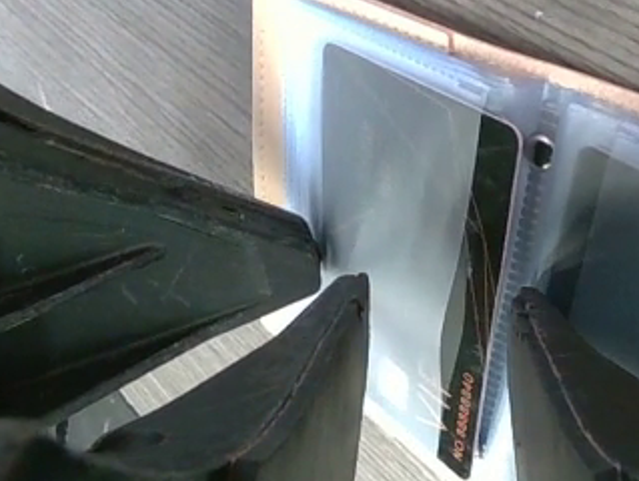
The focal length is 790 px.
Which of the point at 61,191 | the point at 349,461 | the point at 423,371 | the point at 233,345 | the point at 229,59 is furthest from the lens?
the point at 233,345

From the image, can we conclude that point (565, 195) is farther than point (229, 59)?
No

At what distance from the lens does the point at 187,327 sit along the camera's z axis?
17.9 centimetres

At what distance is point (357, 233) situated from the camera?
18.4 cm

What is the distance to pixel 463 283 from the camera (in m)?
0.16

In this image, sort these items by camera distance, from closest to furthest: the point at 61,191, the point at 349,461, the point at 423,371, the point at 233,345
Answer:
1. the point at 349,461
2. the point at 61,191
3. the point at 423,371
4. the point at 233,345

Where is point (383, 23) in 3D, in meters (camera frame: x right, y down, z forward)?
(0.013, -0.045, 0.162)

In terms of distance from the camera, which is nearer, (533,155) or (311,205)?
(533,155)

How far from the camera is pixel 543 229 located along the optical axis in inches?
5.60

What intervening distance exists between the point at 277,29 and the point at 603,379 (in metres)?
0.12

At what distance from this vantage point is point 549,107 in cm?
13.4

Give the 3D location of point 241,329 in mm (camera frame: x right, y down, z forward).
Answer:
(-23, 27, 252)

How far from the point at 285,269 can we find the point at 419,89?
53 mm

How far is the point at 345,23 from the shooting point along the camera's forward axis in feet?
0.55

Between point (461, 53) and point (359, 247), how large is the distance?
56mm

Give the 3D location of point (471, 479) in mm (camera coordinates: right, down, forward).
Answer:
(35, 55, 179)

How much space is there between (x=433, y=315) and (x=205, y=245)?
51 millimetres

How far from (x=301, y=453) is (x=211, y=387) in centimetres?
1.6

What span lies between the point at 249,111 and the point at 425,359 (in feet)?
0.27

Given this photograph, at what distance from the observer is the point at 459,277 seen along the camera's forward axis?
161mm

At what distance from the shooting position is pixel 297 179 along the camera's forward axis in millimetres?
197

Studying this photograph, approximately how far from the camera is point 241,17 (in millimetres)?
202

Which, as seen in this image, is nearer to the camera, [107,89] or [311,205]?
[311,205]
